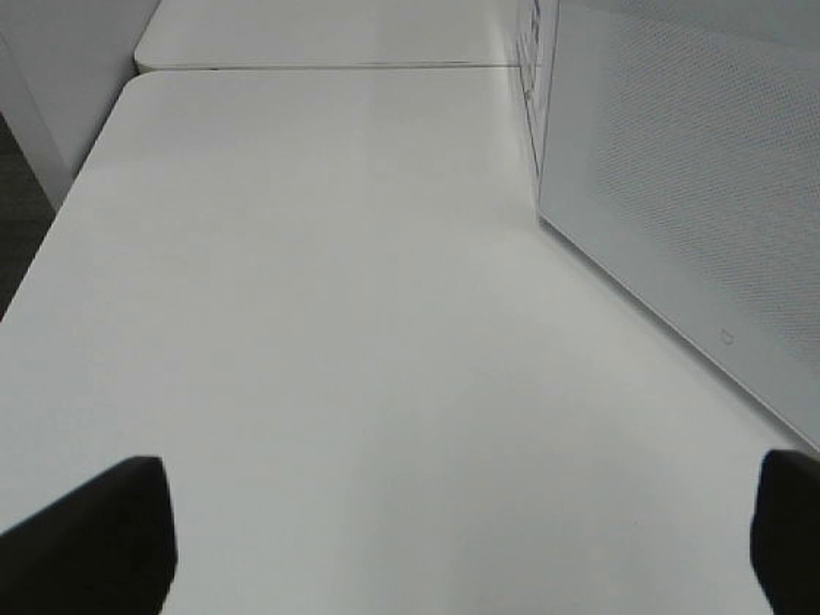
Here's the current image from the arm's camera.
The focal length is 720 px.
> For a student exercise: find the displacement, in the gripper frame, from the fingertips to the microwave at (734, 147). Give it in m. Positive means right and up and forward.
[+0.137, +0.023, +0.263]
